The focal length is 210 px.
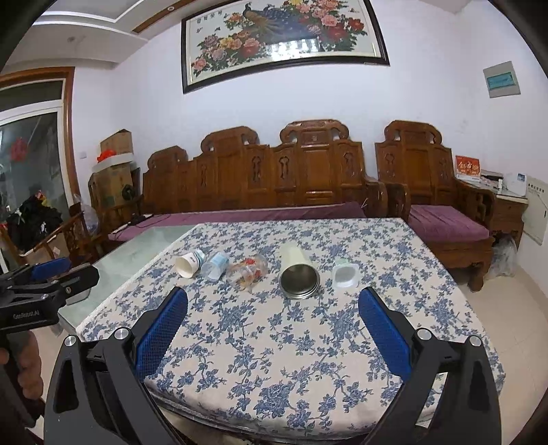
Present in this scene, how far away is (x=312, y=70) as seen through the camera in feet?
4.181

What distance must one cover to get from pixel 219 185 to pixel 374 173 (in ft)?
4.112

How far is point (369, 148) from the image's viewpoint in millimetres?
1395

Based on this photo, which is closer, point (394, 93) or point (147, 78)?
point (394, 93)

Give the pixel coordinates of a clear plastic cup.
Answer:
(215, 264)

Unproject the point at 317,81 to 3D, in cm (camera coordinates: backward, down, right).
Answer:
(-130.2, -115.4, 34.4)

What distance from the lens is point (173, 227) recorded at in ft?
3.495

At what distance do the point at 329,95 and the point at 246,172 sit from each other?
91.2cm

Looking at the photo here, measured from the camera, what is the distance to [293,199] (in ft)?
5.108

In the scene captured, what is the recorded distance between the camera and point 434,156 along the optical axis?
3.957ft

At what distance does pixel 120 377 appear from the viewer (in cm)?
4.3

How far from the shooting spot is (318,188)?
1504mm

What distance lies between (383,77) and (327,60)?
1.506ft

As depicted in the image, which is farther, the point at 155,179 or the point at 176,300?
the point at 155,179

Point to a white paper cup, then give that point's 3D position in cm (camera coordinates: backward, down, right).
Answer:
(189, 263), at (-56.8, 9.3, -23.8)

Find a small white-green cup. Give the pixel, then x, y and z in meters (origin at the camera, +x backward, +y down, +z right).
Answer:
(344, 273), at (-0.459, 0.098, 0.164)

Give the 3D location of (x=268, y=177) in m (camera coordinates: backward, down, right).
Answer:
(-1.587, -0.408, -0.030)

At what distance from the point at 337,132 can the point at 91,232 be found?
229.6cm

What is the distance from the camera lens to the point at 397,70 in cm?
108.7

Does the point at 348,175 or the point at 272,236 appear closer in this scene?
the point at 272,236
